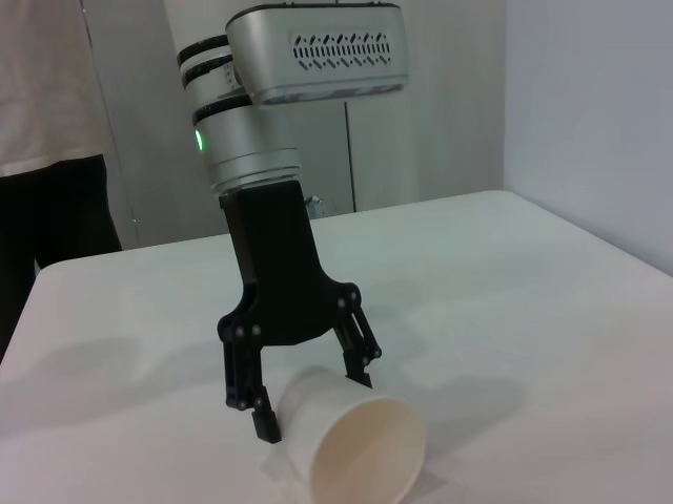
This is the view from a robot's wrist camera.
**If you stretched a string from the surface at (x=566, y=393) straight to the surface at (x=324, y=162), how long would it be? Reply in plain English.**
approx 135.9 centimetres

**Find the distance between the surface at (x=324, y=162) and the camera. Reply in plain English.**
175.5 centimetres from the camera.

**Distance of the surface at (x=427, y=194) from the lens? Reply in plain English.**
Close to 145.3 centimetres.

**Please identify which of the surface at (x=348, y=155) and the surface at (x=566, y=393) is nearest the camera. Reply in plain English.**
The nearer one is the surface at (x=566, y=393).

